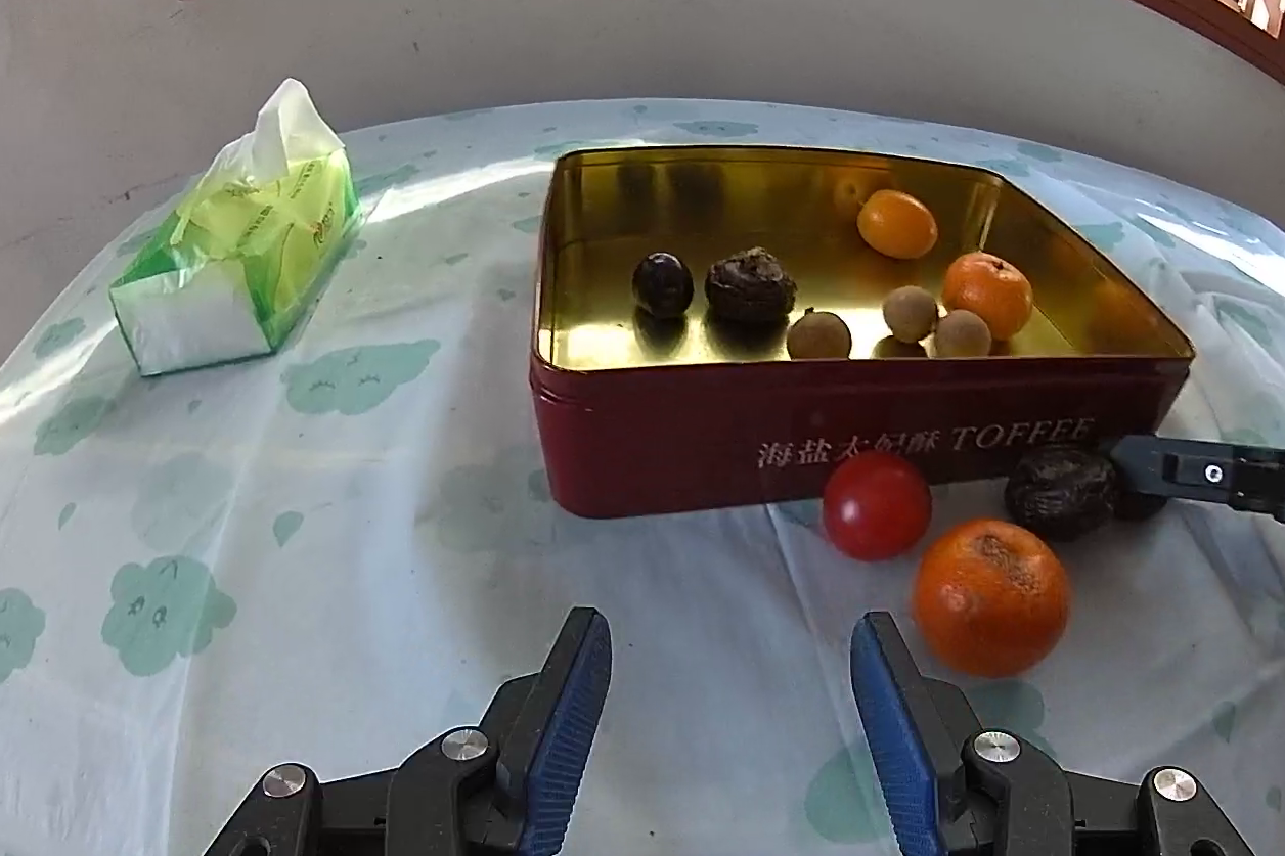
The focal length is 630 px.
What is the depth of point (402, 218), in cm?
31.6
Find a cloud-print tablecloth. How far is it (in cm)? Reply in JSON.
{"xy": [215, 534], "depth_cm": 15.7}
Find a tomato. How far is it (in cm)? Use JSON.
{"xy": [876, 504], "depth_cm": 16.2}
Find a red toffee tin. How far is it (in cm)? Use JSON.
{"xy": [859, 421], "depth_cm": 17.1}
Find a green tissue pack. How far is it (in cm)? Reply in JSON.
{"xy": [234, 249], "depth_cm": 19.6}
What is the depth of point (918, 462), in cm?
18.8
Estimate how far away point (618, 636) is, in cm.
15.3
